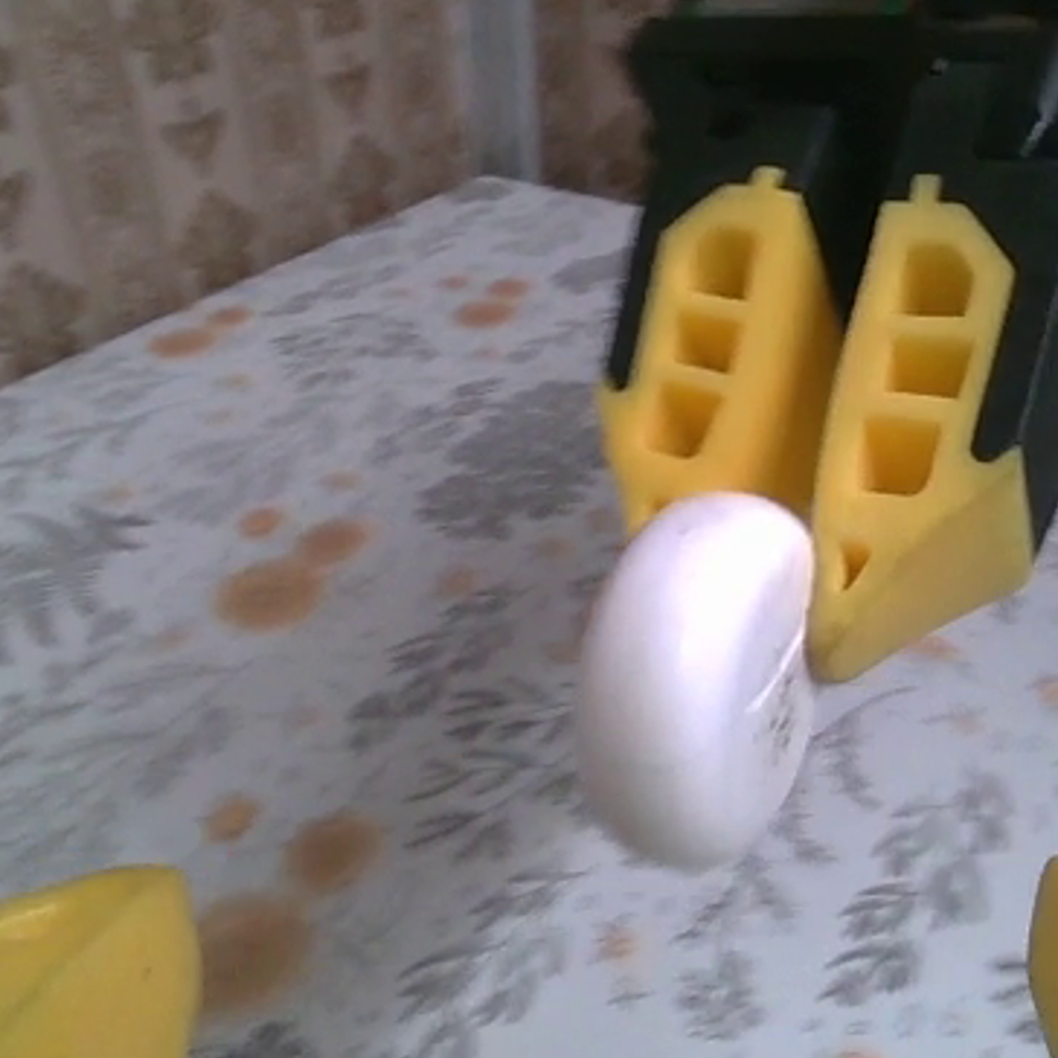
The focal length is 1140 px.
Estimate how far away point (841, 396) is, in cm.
15.4
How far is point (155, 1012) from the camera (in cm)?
8.6
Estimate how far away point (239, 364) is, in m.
0.65
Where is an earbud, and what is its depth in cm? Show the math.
Location: (693, 716)
Edges: (694, 498), (694, 870)
Size in the image = 870 − 498 = 372 px
Real size ≈ 4.5 cm
Depth = focal length × real size / size in the image = 1140 × 4.5 / 372 = 13.8 cm
